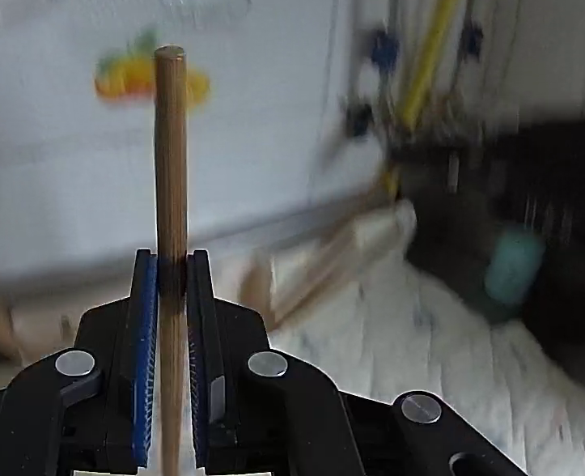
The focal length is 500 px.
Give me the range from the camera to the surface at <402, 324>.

56.4 centimetres

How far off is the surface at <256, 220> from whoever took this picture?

50.0 centimetres

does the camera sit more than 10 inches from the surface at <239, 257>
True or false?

True

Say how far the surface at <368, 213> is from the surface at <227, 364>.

50.3 centimetres

